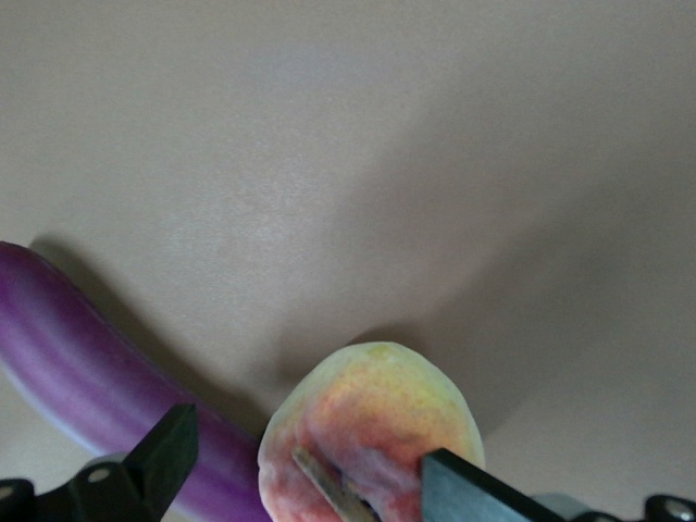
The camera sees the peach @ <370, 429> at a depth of 13.9 cm.
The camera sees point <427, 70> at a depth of 16.1 cm.
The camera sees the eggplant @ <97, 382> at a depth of 16.8 cm.
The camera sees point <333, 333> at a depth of 18.0 cm.
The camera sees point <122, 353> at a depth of 17.7 cm.
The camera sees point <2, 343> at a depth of 16.7 cm.
